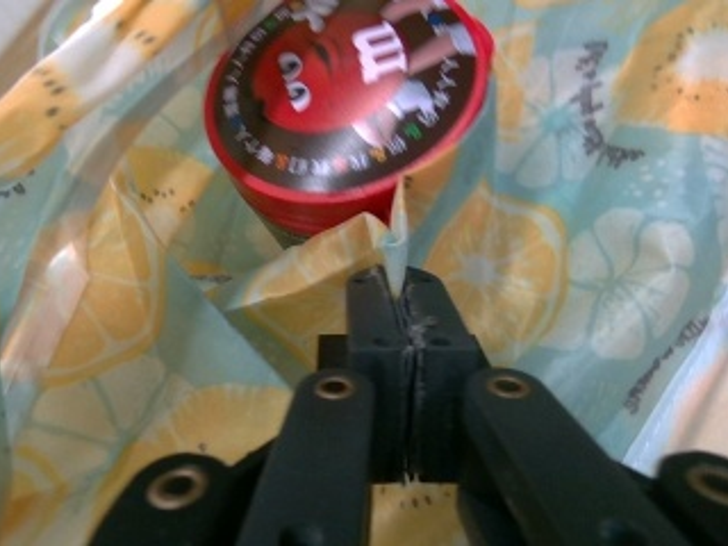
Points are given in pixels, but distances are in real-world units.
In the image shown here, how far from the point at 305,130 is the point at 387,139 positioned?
0.056 feet

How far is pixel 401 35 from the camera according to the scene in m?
0.103

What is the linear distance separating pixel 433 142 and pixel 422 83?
1.9cm

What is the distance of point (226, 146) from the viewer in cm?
10.1

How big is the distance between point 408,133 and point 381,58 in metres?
0.019

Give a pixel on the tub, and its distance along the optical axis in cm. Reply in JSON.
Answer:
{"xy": [346, 103], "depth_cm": 10.0}

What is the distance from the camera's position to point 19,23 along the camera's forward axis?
0.189 metres

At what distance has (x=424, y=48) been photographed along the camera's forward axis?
100 millimetres

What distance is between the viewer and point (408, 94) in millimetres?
99

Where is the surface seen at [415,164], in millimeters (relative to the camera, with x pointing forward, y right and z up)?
(90, 9, 20)

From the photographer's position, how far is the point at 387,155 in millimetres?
95

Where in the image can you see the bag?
[576, 260]

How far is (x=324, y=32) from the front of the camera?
0.107 m

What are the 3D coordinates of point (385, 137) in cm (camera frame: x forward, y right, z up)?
(9.7, 0.4, 2.7)

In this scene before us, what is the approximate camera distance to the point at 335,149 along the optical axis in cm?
9.8

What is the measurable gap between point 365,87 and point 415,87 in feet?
0.033
